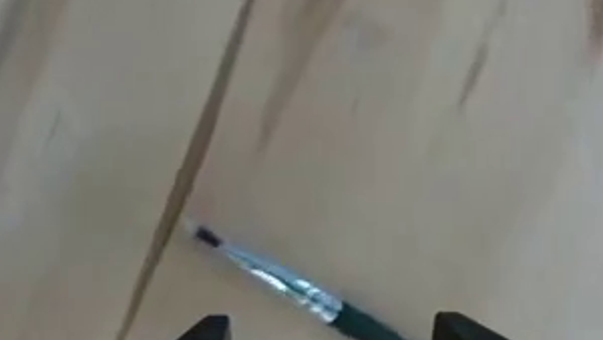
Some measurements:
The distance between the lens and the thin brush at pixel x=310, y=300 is 0.147 m.
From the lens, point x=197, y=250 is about 0.140 m away.
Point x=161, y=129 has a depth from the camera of 0.138 m.
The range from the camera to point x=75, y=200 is 0.133 m.
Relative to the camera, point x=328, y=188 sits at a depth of 0.149 m.
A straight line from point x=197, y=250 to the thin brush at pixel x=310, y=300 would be 0.028 m long.
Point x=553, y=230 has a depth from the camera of 0.166 m.
